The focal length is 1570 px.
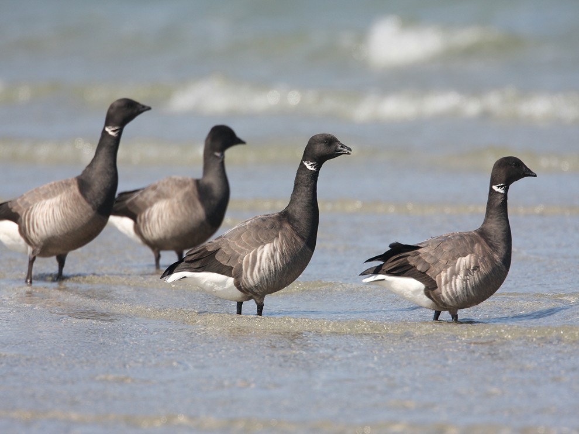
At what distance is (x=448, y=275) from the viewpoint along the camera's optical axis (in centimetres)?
1336

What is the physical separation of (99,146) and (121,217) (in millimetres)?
2243

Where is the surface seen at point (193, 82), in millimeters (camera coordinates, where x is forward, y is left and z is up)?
(45469, 2780, 3895)

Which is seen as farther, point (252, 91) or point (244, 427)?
point (252, 91)

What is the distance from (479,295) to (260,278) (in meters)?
1.92

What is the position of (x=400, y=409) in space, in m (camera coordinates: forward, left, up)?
(9.48, -0.67, -1.16)

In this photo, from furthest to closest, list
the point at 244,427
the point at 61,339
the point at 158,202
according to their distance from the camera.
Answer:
the point at 158,202 → the point at 61,339 → the point at 244,427

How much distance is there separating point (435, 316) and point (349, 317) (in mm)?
772

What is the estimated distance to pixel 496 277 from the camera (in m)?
13.5

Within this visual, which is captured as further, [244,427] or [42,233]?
[42,233]

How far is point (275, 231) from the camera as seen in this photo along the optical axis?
14.2 m

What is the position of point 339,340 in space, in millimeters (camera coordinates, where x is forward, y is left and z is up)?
(12445, -395, -978)

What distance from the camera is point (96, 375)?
10.9 meters

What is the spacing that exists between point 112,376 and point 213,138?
33.9 ft

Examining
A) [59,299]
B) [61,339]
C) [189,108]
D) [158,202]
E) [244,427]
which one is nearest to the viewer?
[244,427]

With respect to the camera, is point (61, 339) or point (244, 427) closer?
point (244, 427)

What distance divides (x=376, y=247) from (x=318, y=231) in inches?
84.3

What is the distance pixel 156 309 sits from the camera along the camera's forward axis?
14750 mm

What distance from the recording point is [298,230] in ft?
47.3

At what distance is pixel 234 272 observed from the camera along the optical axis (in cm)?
1389

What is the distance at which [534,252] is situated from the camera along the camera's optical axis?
1862 cm

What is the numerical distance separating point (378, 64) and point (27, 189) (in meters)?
21.8

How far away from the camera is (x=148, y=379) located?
34.9 ft
